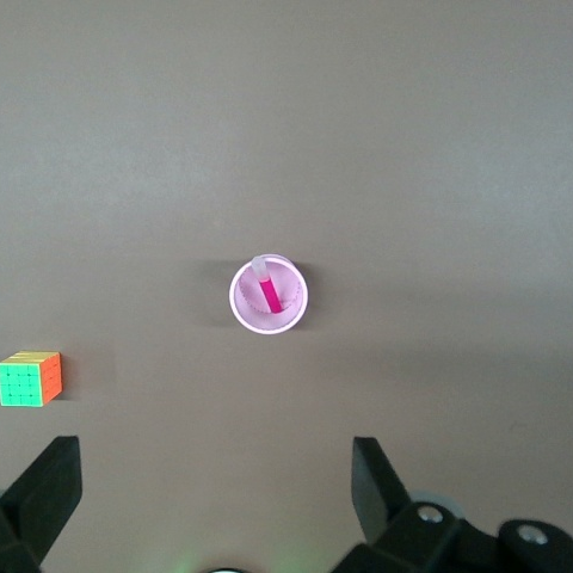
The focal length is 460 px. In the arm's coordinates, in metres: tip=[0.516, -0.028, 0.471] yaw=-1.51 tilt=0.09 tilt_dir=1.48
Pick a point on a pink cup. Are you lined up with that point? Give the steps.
Pink cup: at (248, 313)
Spot straight below the gripper: (269, 312)
Error right in the picture: about -0.025 m
Error up in the picture: about 0.003 m
Picture right, in the arm's axes = (cos(yaw), sin(yaw)) = (cos(-1.51), sin(-1.51)) = (0.061, -0.998)
Picture up, in the arm's axes = (-sin(yaw), cos(yaw)) = (0.998, 0.061)
Move = error right * picture right + error up * picture up = -0.025 * (0.061, -0.998) + 0.003 * (0.998, 0.061) = (0.001, 0.025) m
New position = tip + move = (0.516, -0.028) + (0.001, 0.025) = (0.517, -0.003) m
Distance to move = sqrt(0.001^2 + 0.025^2) = 0.025 m
Lined up (within 0.02 m)? 0.025 >= 0.02, so no
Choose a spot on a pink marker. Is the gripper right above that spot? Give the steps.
Pink marker: at (259, 265)
Spot straight below the gripper: (269, 312)
Error right in the picture: about -0.006 m
Error up in the picture: about 0.063 m
Picture right, in the arm's axes = (cos(yaw), sin(yaw)) = (cos(-1.51), sin(-1.51)) = (0.061, -0.998)
Picture up, in the arm's axes = (-sin(yaw), cos(yaw)) = (0.998, 0.061)
Move = error right * picture right + error up * picture up = -0.006 * (0.061, -0.998) + 0.063 * (0.998, 0.061) = (0.063, 0.010) m
New position = tip + move = (0.516, -0.028) + (0.063, 0.010) = (0.579, -0.018) m
Distance to move = sqrt(0.063^2 + 0.010^2) = 0.064 m
Lined up (within 0.02 m)? 0.064 >= 0.02, so no
